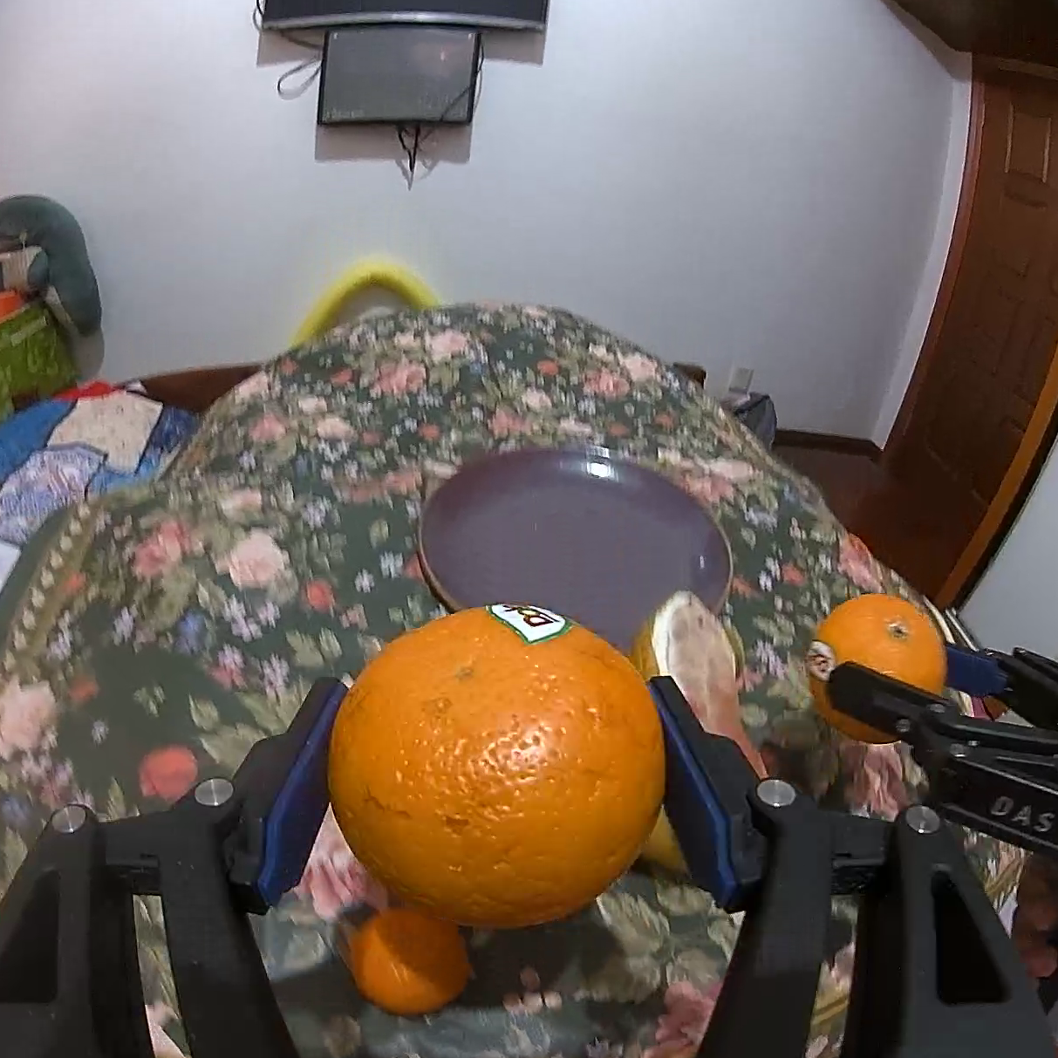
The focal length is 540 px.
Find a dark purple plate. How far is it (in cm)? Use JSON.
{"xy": [585, 535], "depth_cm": 34.6}
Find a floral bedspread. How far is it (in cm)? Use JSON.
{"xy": [169, 617], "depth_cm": 24.4}
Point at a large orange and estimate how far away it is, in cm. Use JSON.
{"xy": [498, 771], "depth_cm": 7.4}
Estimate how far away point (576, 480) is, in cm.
38.2
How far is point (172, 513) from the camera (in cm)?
32.3
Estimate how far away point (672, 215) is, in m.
1.309
